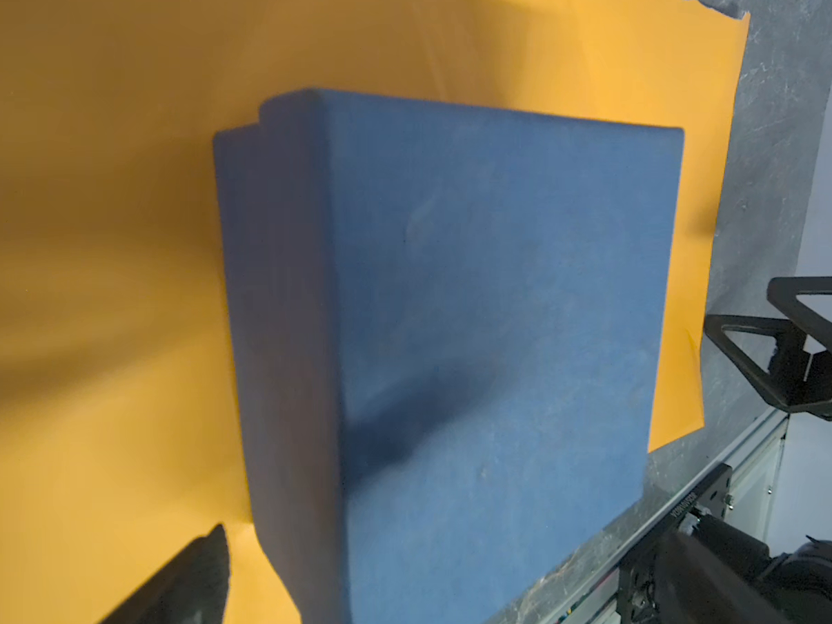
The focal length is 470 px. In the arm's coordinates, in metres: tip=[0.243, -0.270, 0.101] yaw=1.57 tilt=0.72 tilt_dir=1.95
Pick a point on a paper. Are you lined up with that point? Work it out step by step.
Paper: pixel (16, 54)
Spot straight below the gripper: (385, 529)
Gap right in the picture ≈ -0.050 m
Gap up in the picture ≈ 0.097 m
Picture right, in the arm's axes = (cos(yaw), sin(yaw)) = (cos(1.57), sin(1.57)) = (0.001, 1.000)
Picture up, in the arm's axes = (-sin(yaw), cos(yaw)) = (-1.000, 0.001)
Move = gap right * picture right + gap up * picture up = -0.050 * (0.001, 1.000) + 0.097 * (-1.000, 0.001) = (-0.097, -0.050) m
Target = tip + move = (0.243, -0.270) + (-0.097, -0.050) = (0.146, -0.320) m
Distance to move = sqrt((-0.097)^2 + (-0.050)^2) = 0.109 m
Lined up (within 0.02 m)? 0.109 >= 0.02, so no
